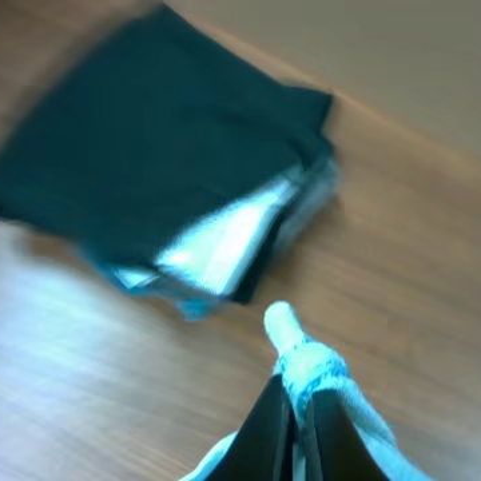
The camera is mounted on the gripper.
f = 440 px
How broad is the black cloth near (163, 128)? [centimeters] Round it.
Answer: 27 cm
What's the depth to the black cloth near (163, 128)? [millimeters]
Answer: 388 mm
